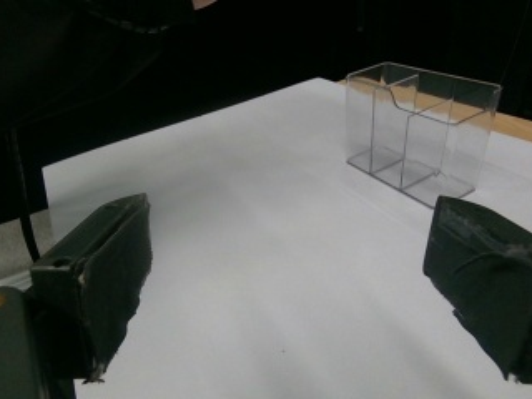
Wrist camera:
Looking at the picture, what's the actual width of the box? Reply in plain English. About 0.133 meters across.
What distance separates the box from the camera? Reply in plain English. I'd estimate 0.311 meters.
